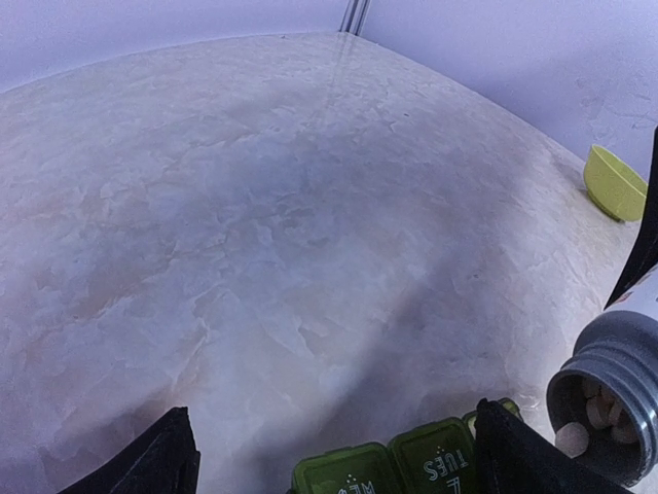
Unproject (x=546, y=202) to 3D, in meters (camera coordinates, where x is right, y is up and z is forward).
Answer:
(0.204, 0.043, 0.300)

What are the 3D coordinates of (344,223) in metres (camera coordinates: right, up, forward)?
(0.008, 0.013, 0.198)

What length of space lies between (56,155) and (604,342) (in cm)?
27.6

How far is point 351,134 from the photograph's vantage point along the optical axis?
279mm

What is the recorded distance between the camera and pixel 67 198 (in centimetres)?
15.7

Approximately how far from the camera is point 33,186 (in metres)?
0.155

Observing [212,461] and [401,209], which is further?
[401,209]

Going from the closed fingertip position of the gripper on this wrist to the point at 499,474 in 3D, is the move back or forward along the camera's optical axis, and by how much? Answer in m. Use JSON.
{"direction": "back", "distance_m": 0.017}

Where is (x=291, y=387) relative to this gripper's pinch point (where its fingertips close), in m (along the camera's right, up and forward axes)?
(-0.015, 0.000, 0.031)

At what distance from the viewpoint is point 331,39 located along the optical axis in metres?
0.519

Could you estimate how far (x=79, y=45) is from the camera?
0.283 m

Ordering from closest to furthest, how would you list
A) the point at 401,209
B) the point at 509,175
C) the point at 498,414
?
the point at 498,414 → the point at 401,209 → the point at 509,175

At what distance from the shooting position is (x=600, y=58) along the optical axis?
0.429 metres

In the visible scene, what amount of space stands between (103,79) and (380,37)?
0.566 m

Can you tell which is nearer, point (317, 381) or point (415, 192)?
point (317, 381)

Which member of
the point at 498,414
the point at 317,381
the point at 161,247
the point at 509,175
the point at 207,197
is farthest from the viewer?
the point at 509,175

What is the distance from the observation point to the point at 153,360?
11.7cm

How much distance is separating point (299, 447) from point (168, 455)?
0.159 feet

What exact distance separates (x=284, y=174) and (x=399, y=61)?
42.1cm

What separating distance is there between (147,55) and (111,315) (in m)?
0.323

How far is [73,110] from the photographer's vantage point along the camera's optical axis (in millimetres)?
215

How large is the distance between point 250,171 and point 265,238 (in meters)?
0.056

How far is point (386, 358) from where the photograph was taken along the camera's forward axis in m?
0.144

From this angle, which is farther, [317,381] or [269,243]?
[269,243]

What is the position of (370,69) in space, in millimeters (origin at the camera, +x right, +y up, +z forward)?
(53, 234, 438)

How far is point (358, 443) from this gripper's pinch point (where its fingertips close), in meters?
0.030

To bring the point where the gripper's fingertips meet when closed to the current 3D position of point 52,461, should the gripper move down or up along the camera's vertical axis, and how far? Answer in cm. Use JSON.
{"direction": "down", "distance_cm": 1.9}
